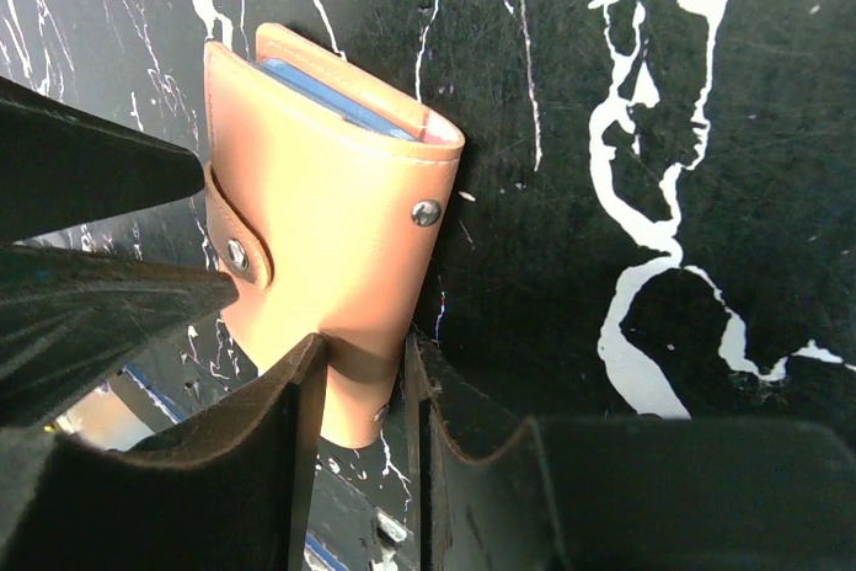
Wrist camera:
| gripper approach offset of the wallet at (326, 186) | 0.012 m. |
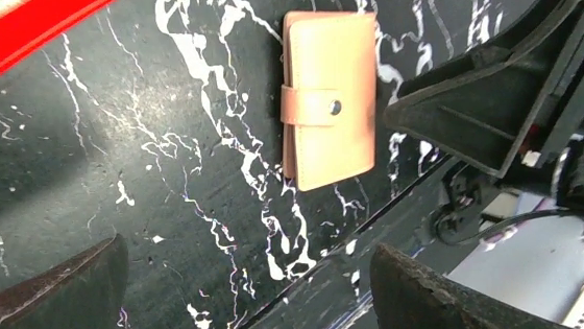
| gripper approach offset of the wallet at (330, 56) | 0.157 m. |
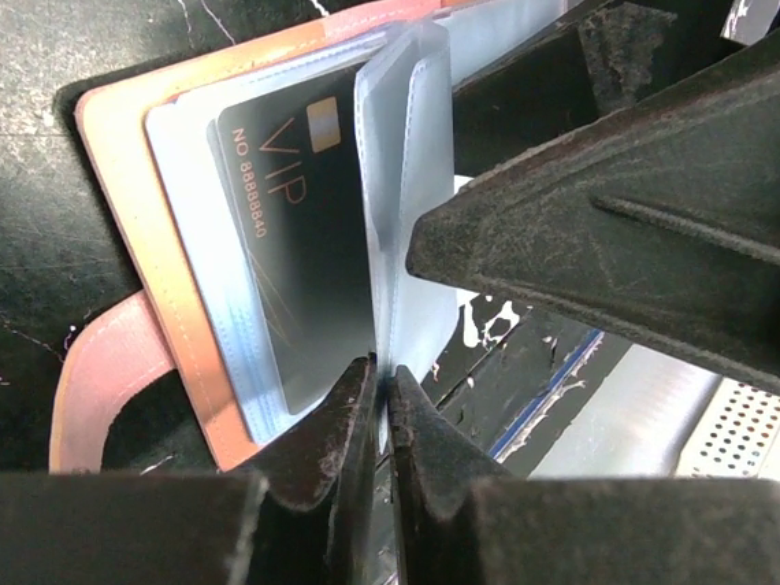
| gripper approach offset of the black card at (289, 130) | 0.034 m. |
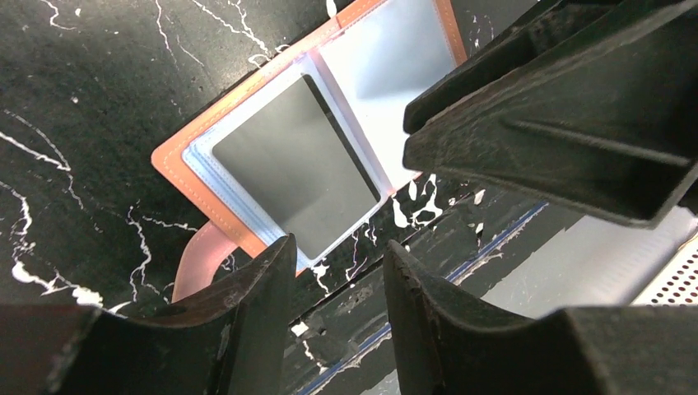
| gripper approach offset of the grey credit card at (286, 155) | 0.039 m. |
